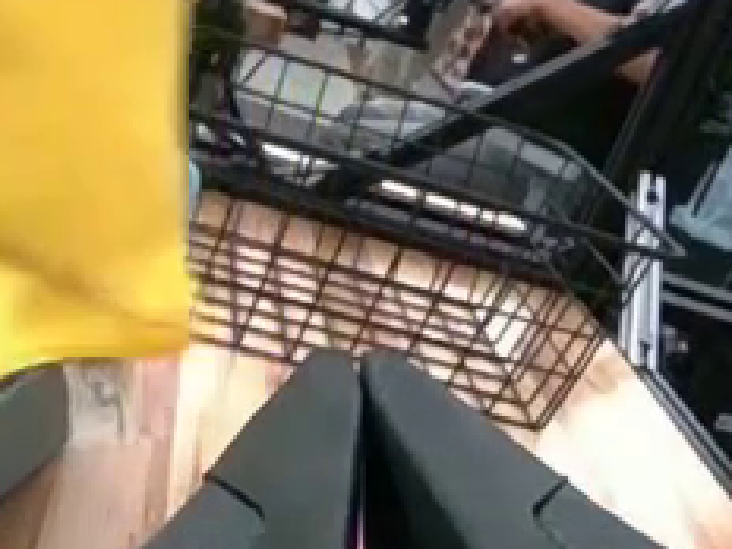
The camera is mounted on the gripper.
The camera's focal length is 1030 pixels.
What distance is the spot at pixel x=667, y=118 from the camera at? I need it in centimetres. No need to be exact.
About 80 cm
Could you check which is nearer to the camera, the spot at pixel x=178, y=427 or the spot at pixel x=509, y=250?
The spot at pixel x=178, y=427
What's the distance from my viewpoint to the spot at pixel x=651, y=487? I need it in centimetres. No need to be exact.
About 57 cm
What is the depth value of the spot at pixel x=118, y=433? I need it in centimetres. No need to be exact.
About 43 cm
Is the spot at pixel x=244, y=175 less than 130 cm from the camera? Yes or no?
Yes
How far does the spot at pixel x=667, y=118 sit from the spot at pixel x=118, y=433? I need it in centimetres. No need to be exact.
About 53 cm
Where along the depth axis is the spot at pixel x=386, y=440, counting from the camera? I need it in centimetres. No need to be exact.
About 9 cm
